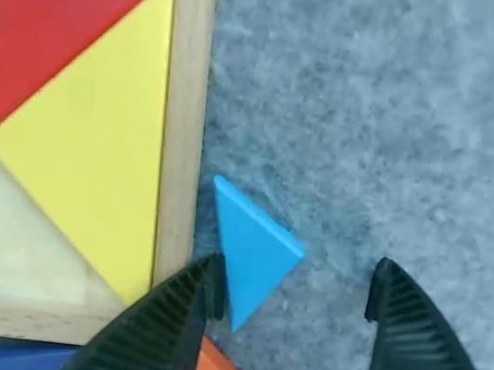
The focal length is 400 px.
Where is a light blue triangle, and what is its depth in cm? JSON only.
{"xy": [261, 252], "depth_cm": 11.2}
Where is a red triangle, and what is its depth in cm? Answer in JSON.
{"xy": [21, 27], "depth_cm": 11.0}
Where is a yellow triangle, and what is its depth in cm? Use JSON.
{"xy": [80, 145], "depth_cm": 11.4}
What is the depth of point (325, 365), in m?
0.131
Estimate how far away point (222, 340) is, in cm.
13.2
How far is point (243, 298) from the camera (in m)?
0.116
